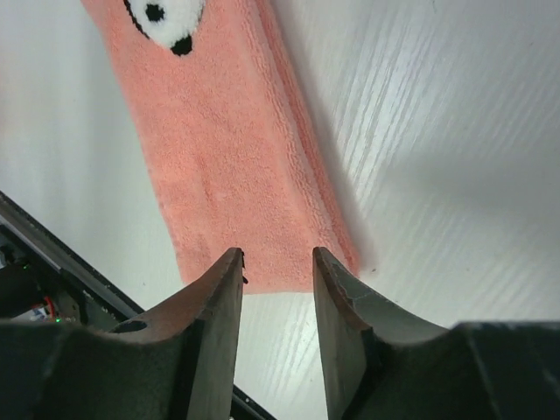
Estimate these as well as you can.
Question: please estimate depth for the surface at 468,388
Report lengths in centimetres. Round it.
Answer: 3 cm, roughly.

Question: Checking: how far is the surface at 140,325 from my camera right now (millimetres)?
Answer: I'd estimate 75 mm.

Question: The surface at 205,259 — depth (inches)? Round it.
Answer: The camera is 10 in from the surface at 205,259.

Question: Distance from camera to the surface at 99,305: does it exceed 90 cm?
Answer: no

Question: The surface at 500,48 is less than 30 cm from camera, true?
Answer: yes

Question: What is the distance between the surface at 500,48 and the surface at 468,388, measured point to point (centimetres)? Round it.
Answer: Around 15 cm, point to point.

